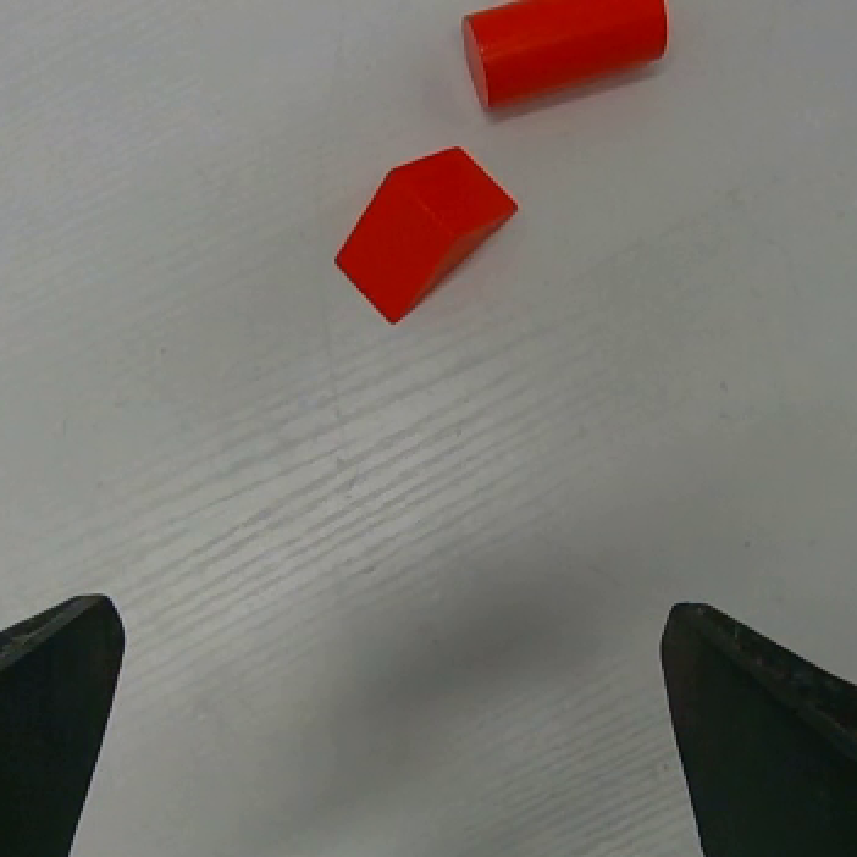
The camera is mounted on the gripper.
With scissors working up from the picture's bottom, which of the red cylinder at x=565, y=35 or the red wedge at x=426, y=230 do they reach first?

the red wedge

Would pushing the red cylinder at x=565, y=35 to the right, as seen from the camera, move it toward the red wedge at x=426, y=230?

no

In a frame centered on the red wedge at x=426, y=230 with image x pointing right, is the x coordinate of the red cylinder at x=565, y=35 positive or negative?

positive

